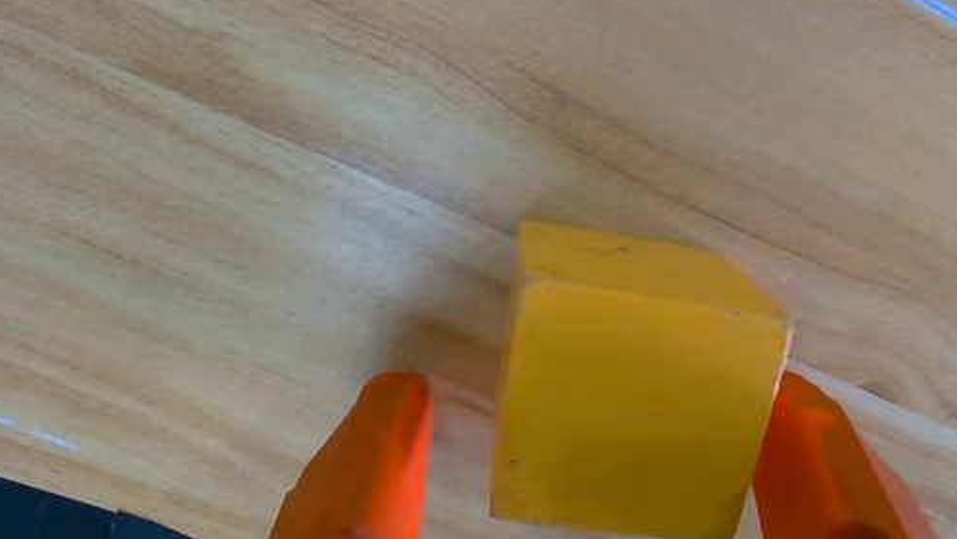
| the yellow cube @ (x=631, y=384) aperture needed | 4.0 centimetres |
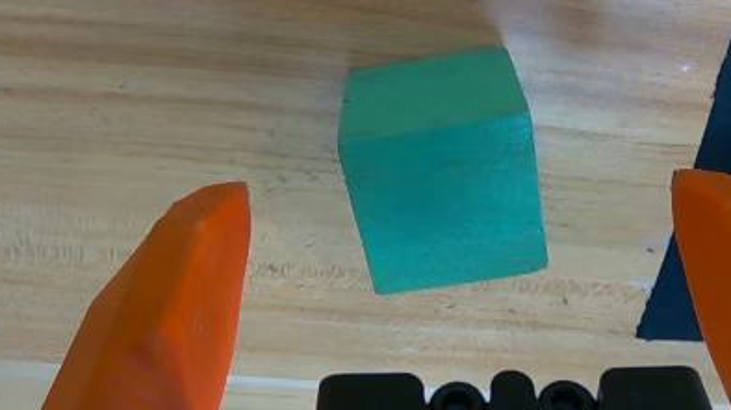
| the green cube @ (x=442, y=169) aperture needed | 3.9 centimetres |
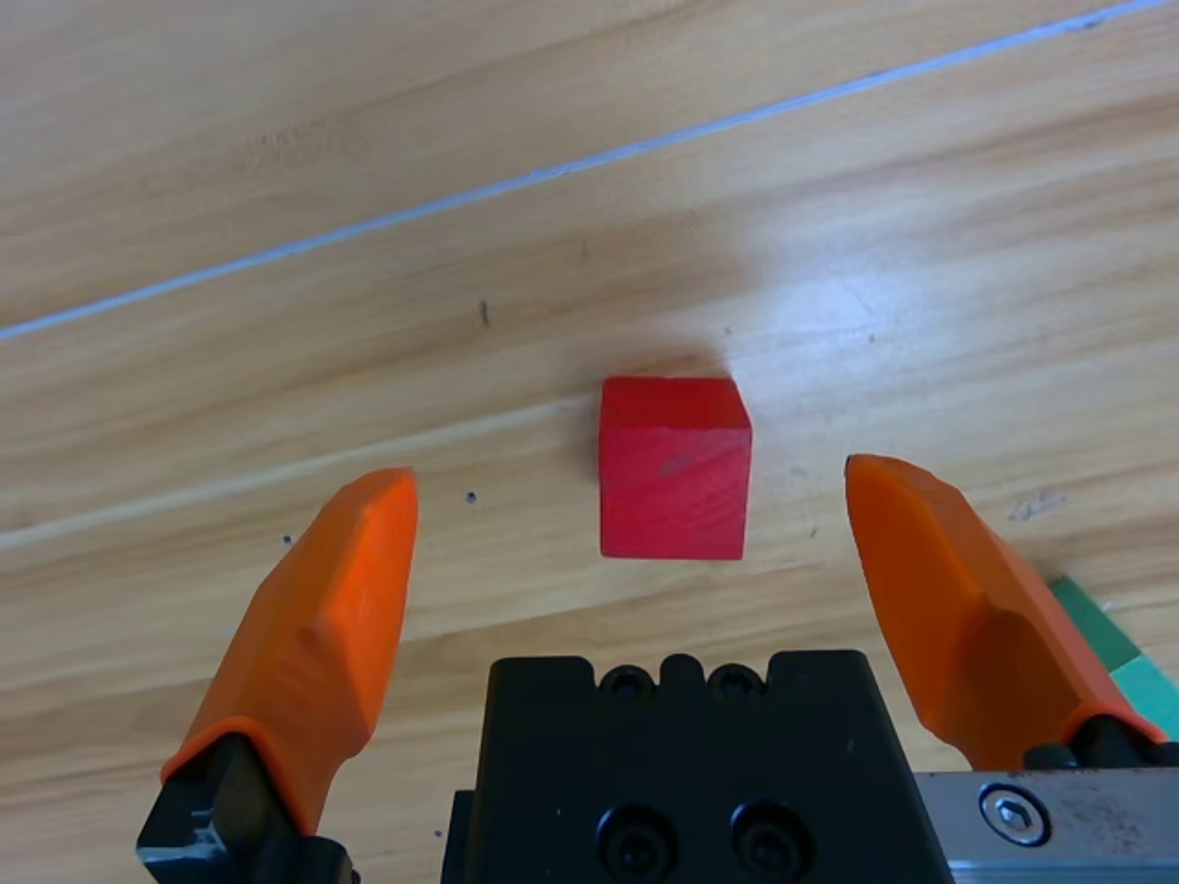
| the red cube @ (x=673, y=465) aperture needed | 4.0 centimetres |
